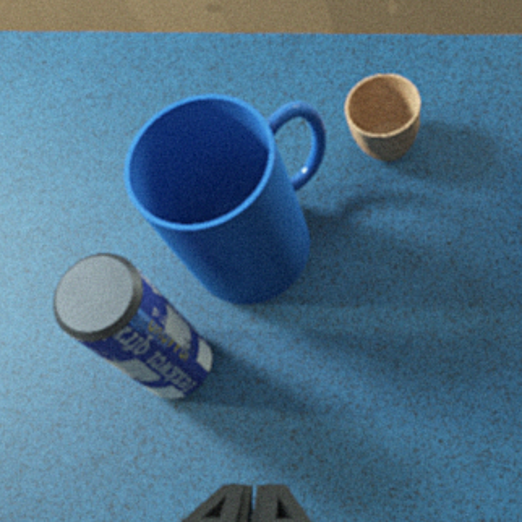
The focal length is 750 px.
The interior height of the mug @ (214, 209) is 12cm.
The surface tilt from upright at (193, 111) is 0 degrees.
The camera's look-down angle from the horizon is 61 degrees.
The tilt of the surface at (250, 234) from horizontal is 90 degrees.
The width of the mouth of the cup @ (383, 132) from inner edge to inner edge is 5cm.
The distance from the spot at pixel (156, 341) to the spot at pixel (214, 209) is 16cm.
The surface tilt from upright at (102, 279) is 90 degrees.
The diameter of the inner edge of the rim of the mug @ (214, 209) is 9cm.
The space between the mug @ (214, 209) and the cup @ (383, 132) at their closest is 2cm.
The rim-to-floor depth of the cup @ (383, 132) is 4cm.
